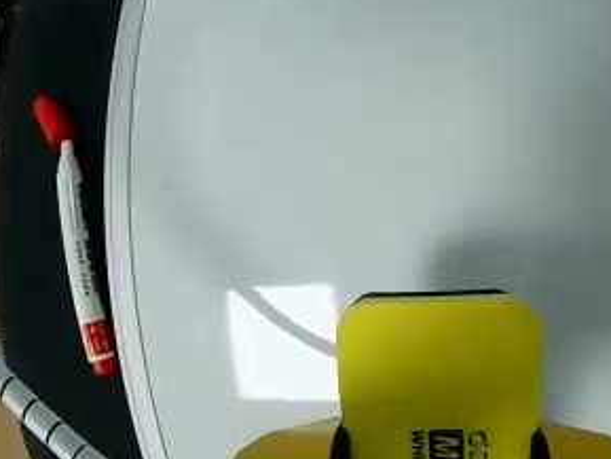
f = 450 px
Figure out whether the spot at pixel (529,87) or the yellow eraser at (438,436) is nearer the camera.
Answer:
the yellow eraser at (438,436)
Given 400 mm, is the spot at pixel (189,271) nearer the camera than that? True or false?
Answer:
true
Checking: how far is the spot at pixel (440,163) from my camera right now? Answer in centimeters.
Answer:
~16.7 cm
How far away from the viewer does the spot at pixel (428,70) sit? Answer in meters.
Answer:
~0.169 m
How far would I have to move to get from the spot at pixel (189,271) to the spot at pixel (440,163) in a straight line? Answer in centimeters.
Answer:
~11.9 cm
